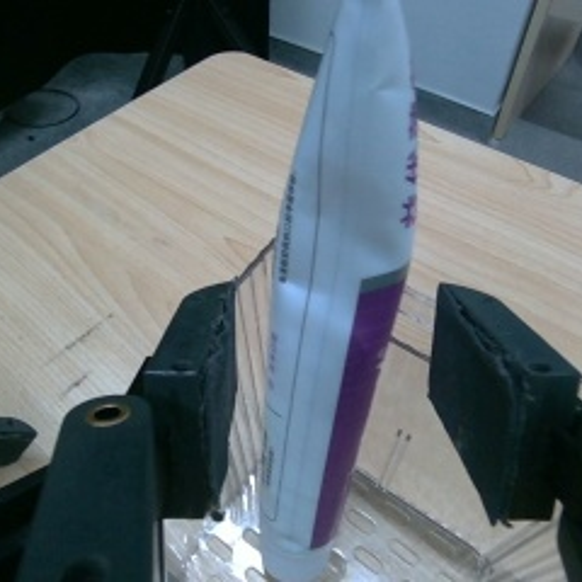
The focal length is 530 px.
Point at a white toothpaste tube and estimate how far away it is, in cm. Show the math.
Position in the image: (343, 250)
Opposite edges: (274, 280), (399, 300)
Size in the image = sqrt((399 - 274)^2 + (300 - 280)^2) = 127 px
Real size: about 3.3 cm
Depth = focal length * real size / size in the image = 530 * 3.3 / 127 = 13.8 cm
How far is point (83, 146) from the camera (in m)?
0.375
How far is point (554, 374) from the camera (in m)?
0.070
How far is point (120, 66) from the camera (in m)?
1.632
